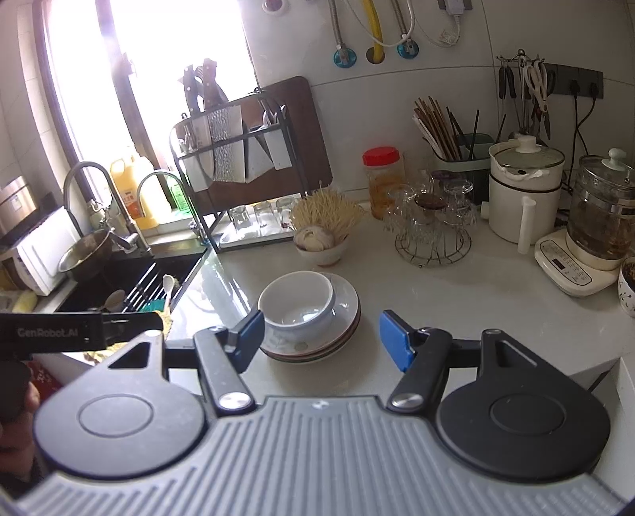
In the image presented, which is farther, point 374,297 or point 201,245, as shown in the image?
point 201,245

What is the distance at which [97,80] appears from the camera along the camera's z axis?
814 mm

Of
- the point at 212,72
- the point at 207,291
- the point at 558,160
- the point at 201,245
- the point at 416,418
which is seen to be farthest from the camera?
the point at 201,245

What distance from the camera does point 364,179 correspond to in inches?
31.25

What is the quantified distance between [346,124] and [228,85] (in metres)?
0.35

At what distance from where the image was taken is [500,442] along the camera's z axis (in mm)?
37

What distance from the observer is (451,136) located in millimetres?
622

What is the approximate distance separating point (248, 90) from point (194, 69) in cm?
20.4

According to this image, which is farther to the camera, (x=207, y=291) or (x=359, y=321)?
(x=207, y=291)

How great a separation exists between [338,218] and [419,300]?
236 millimetres

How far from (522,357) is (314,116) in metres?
0.71

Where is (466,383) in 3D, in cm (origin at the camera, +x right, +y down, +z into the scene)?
(19.8, 19.1, 33.1)

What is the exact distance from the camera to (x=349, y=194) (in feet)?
2.71

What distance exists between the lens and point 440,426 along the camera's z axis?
1.79 inches

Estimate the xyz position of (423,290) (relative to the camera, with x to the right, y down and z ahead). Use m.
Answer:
(0.187, 0.087, 0.506)

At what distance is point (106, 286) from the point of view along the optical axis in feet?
3.35

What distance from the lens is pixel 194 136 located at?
619mm

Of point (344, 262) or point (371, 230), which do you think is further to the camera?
point (371, 230)

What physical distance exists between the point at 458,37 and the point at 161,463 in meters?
0.81

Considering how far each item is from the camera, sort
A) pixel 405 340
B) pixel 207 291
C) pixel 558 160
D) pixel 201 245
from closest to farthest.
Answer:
pixel 405 340, pixel 558 160, pixel 207 291, pixel 201 245

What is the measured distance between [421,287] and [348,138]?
436 millimetres

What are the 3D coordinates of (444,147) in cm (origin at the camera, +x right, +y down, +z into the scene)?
(29.0, -22.3, 61.8)

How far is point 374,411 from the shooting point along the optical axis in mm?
52
